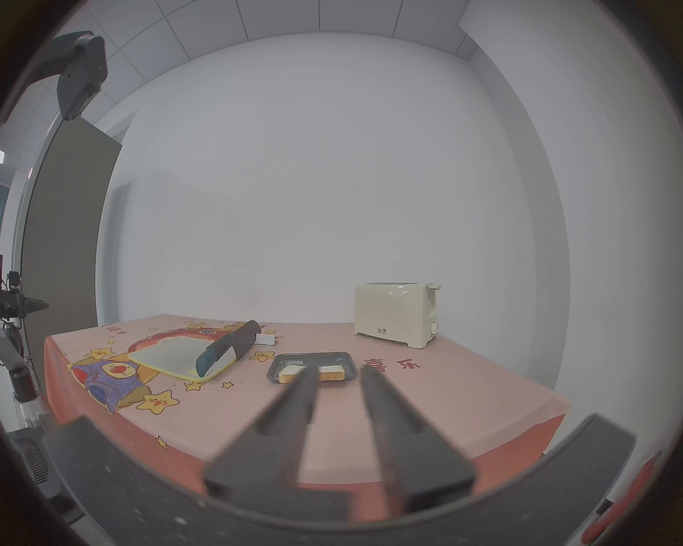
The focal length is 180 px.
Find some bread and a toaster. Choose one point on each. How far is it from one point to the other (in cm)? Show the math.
Bread: pixel (332, 374), depth ≈ 25.4 cm
Toaster: pixel (396, 313), depth ≈ 46.2 cm
Difference in the image plane ≈ 16.1 cm
Depth difference = 46.2 - 25.4 = 20.8 cm
Total distance = √(difference in the image plane² + depth difference²) = √(16.1² + 20.8²) = 26.3 cm
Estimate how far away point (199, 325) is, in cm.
57.8
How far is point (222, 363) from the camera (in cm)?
31.2
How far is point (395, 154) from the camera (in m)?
0.746
